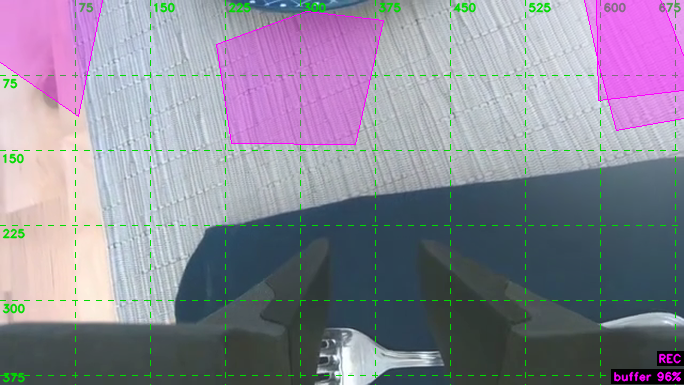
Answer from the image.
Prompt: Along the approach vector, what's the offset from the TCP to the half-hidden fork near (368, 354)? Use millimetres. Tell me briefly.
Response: 25 mm from the fingertips.

